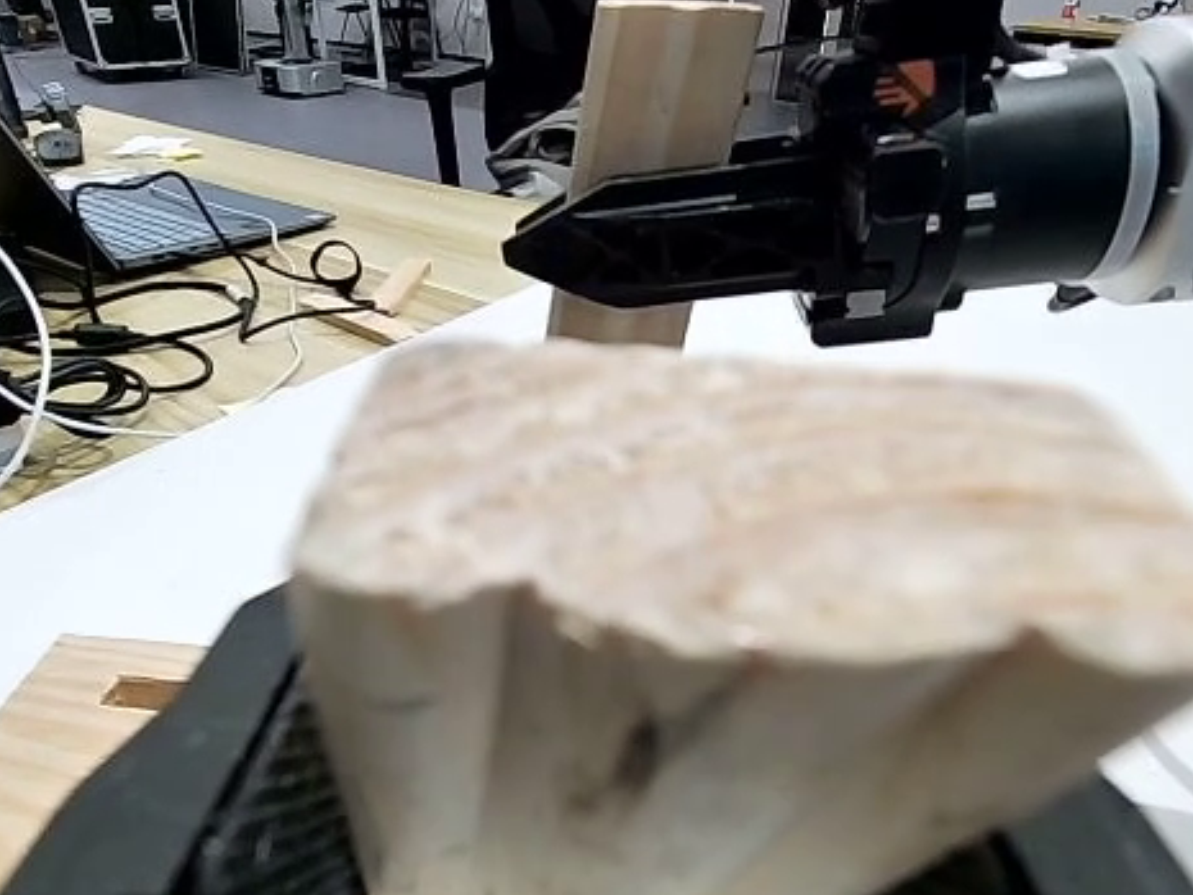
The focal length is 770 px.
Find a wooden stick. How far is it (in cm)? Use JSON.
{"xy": [799, 701], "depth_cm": 4.8}
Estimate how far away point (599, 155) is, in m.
0.17
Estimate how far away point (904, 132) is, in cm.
16.1
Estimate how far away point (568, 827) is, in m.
0.06
